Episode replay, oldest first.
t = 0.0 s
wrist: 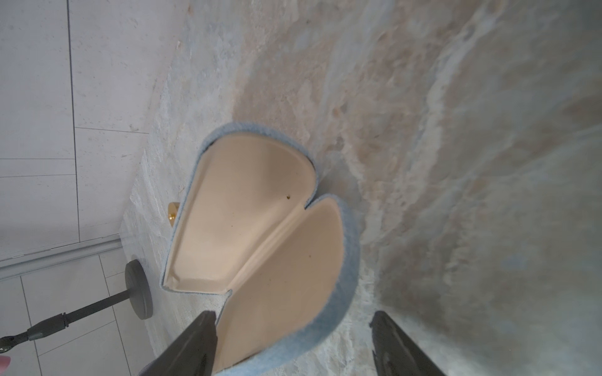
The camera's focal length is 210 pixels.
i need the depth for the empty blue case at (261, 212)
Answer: approx. 13.7 centimetres
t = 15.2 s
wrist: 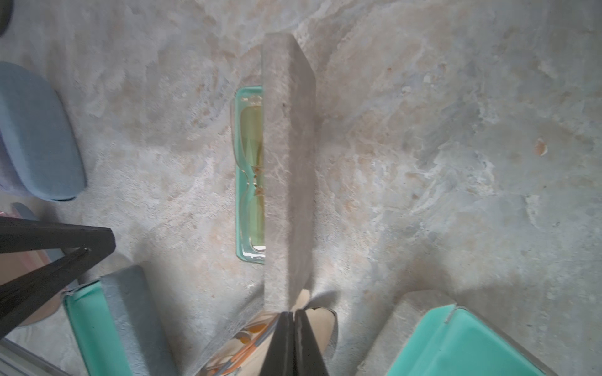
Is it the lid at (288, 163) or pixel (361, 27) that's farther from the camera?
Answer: pixel (361, 27)
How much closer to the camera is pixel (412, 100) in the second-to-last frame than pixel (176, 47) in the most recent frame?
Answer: 15.8 centimetres
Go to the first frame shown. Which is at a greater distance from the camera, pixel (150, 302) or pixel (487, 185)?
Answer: pixel (150, 302)
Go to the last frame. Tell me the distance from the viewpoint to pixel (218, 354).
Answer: approx. 20.3 centimetres
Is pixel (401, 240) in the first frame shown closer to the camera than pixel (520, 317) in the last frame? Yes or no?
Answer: yes
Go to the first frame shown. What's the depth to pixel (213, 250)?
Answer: approx. 15.1 centimetres
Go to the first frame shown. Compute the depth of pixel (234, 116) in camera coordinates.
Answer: approx. 16.7 centimetres
